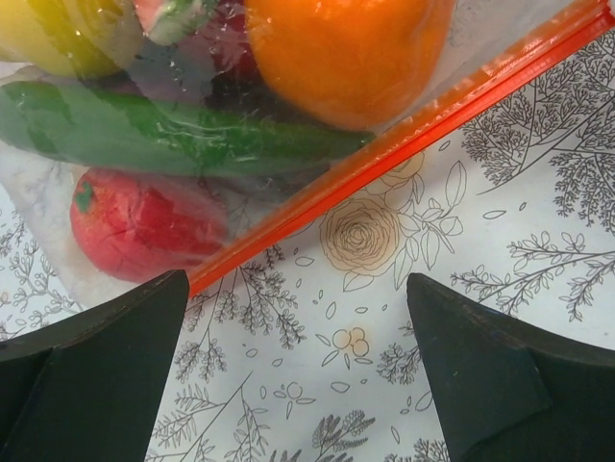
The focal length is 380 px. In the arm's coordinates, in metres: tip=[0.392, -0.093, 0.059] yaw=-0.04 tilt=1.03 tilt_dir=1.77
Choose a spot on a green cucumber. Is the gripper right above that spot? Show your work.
Green cucumber: pixel (73, 124)
Spot straight below the gripper: (326, 278)
Gap right in the picture ≈ -0.065 m
Gap up in the picture ≈ 0.054 m
Picture right, in the arm's axes = (cos(yaw), sin(yaw)) = (cos(-0.04), sin(-0.04)) = (0.999, -0.040)
Picture up, in the arm's axes = (-sin(yaw), cos(yaw)) = (0.040, 0.999)
Move = gap right × picture right + gap up × picture up = -0.065 × (0.999, -0.040) + 0.054 × (0.040, 0.999) = (-0.063, 0.057) m
New position = tip + move = (0.392, -0.093) + (-0.063, 0.057) = (0.329, -0.036) m
Length of the move = √((-0.063)² + 0.057²) = 0.085 m
Lined up (within 0.02 m)? 0.085 ≥ 0.02, so no
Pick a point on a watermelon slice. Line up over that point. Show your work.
Watermelon slice: pixel (167, 19)
Spot straight below the gripper: (326, 278)
Gap right in the picture ≈ -0.022 m
Gap up in the picture ≈ 0.080 m
Picture right, in the arm's axes = (cos(yaw), sin(yaw)) = (cos(-0.04), sin(-0.04)) = (0.999, -0.040)
Picture up, in the arm's axes = (-sin(yaw), cos(yaw)) = (0.040, 0.999)
Move = gap right × picture right + gap up × picture up = -0.022 × (0.999, -0.040) + 0.080 × (0.040, 0.999) = (-0.019, 0.081) m
New position = tip + move = (0.392, -0.093) + (-0.019, 0.081) = (0.373, -0.012) m
Length of the move = √((-0.019)² + 0.081²) = 0.083 m
Lined up already (within 0.02 m)? 0.083 ≥ 0.02, so no
